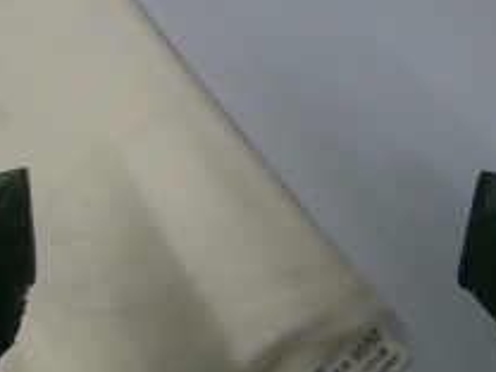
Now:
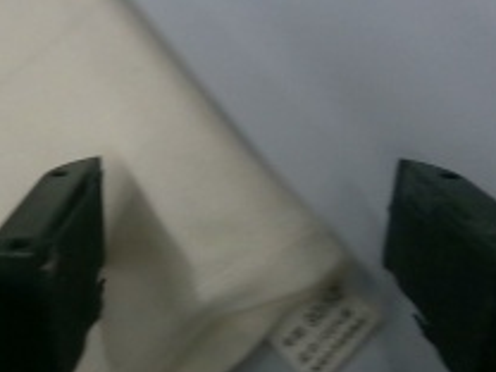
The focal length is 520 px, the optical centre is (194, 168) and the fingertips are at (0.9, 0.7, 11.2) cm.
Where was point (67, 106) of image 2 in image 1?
[161, 175]
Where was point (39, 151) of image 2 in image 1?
[137, 211]
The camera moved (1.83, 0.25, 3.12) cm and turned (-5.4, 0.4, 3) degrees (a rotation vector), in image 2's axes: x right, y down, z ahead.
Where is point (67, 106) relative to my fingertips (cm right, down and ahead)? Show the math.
Same point in image 1: (161, 175)
Lens distortion: small
Without the rotation = (161, 175) rotated by (5.4, -0.4, -3) degrees = (156, 128)
Parallax in x = 156 - 67 = 89 px
Pixels from centre = 156 - 194 = -38 px
Depth = (focal length * move right - pixels from centre * move ahead) / parallax = (520 * 1.83 - (-38) * 3.12) / 89 = (951.6 - (-118.56)) / 89 = 1070.16 / 89 = 12.0 cm
Right of the camera = (x - centre x) * depth / focal length = (67 - 194) * 12.0 / 520 = -2.9 cm
Down from the camera = (y - centre y) * depth / focal length = (106 - 168) * 12.0 / 520 = -1.4 cm
From the fingertips = (right, down, depth) - fingertips = (-2.9, -1.4, 12.0) - (0.9, 0.7, 11.2) = (-3.8, -2.1, 0.8) cm
Is that point where the fingertips would close? maybe
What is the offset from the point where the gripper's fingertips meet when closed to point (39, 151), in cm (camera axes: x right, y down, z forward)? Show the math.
Same point in image 1: (137, 211)
Lens distortion: small
Without the rotation = (137, 211) rotated by (5.4, -0.4, -3) degrees = (135, 165)
Parallax in x = 135 - 39 = 96 px
Pixels from centre = 135 - 194 = -59 px
Depth = (focal length * move right - pixels from centre * move ahead) / parallax = (520 * 1.83 - (-59) * 3.12) / 96 = (951.6 - (-184.08)) / 96 = 1135.68 / 96 = 11.8 cm
Right of the camera = (x - centre x) * depth / focal length = (39 - 194) * 11.8 / 520 = -3.5 cm
Down from the camera = (y - centre y) * depth / focal length = (151 - 168) * 11.8 / 520 = -0.4 cm
From the fingertips = (right, down, depth) - fingertips = (-3.5, -0.4, 11.8) - (0.9, 0.7, 11.2) = (-4.4, -1.1, 0.6) cm
Is that point where the fingertips would close? maybe
